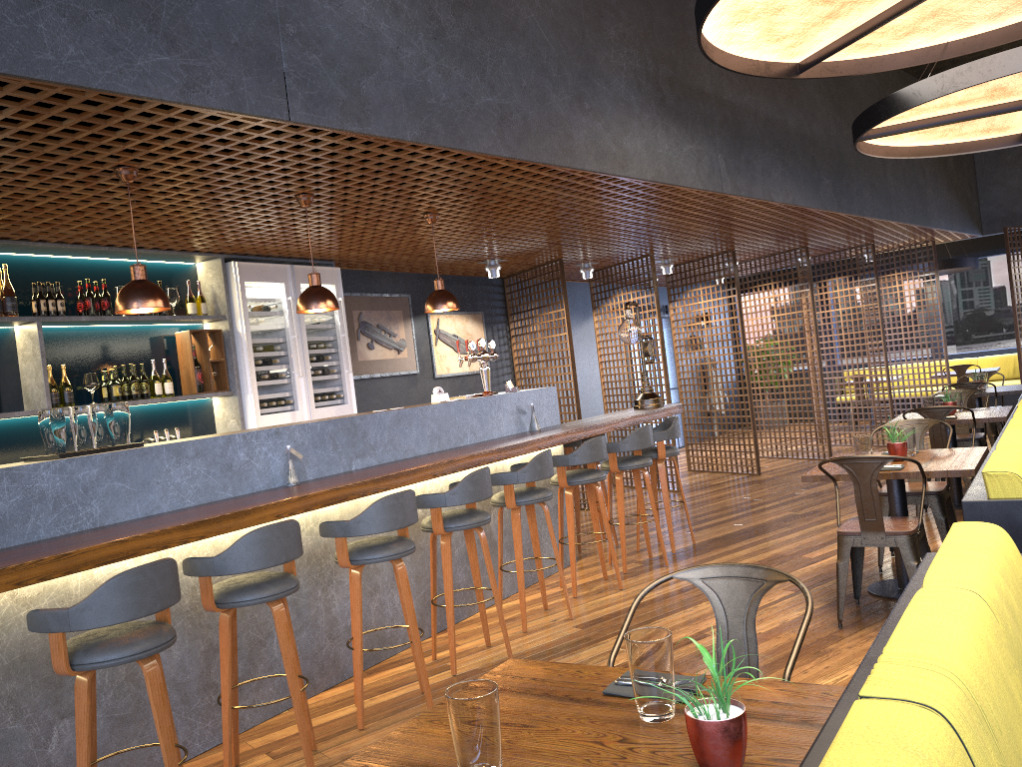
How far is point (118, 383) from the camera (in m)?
6.11
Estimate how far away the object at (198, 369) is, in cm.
658.5
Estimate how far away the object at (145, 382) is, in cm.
619.9
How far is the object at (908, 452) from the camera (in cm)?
548.4
